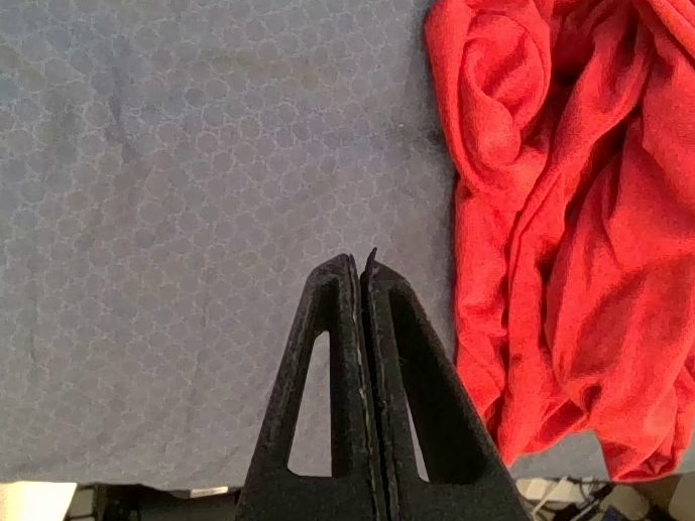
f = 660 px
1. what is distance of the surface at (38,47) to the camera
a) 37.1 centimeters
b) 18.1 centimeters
b
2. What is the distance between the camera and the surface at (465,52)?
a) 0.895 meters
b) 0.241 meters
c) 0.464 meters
b
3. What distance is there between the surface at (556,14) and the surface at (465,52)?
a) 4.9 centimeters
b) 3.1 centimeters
a
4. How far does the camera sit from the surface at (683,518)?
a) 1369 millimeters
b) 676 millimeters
a
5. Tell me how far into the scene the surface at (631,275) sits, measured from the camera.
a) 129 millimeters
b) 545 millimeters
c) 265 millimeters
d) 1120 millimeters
c
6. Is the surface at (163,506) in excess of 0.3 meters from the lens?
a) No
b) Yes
b
